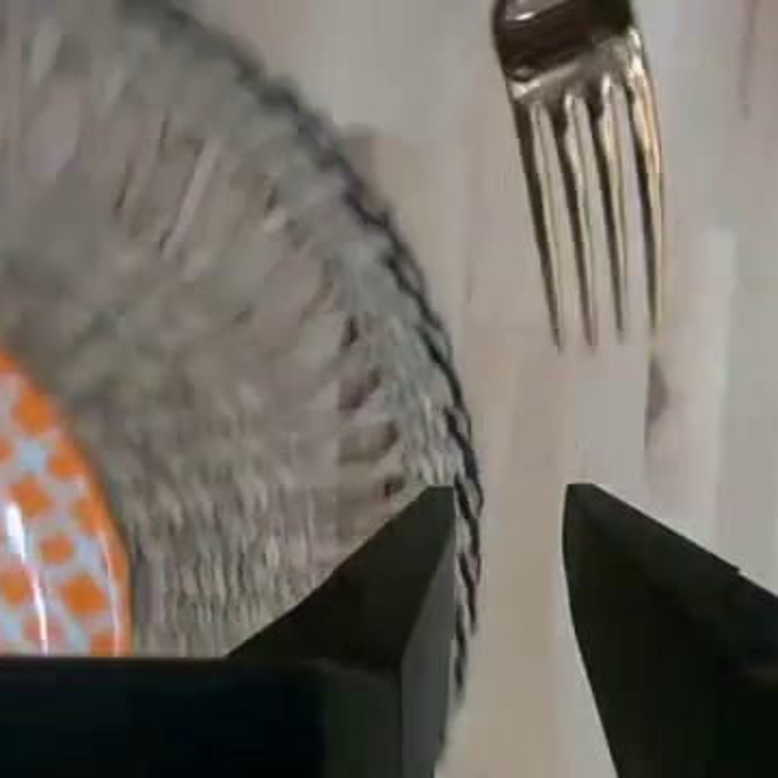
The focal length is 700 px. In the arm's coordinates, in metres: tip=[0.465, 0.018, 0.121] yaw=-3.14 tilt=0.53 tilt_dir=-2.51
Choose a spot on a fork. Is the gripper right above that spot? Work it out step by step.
Fork: pixel (578, 150)
Spot straight below the gripper: (305, 431)
Error right in the image ≈ 0.104 m
Error up in the image ≈ 0.100 m
Image right, in the arm's axes = (cos(yaw), sin(yaw)) = (cos(-3.14), sin(-3.14)) = (-1.000, -0.002)
Image up, in the arm's axes = (-sin(yaw), cos(yaw)) = (0.002, -1.000)
Move = error right × image right + error up × image up = 0.104 × (-1.000, -0.002) + 0.100 × (0.002, -1.000) = (-0.104, -0.100) m
Goal = tip + move = (0.465, 0.018) + (-0.104, -0.100) = (0.361, -0.082) m
Length of the move = √((-0.104)² + (-0.100)²) = 0.144 m
Lined up (within 0.02 m)? 0.144 ≥ 0.02, so no
